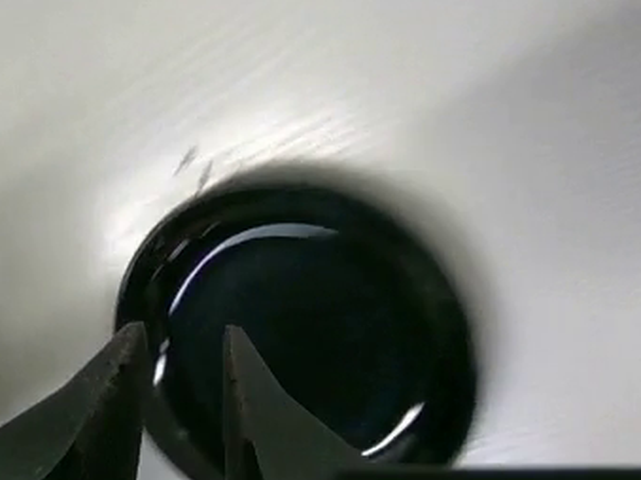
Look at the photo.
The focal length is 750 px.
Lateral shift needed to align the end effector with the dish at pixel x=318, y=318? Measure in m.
It's 0.048 metres to the right.

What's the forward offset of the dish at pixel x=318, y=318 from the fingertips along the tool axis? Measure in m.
Close to 0.086 metres.

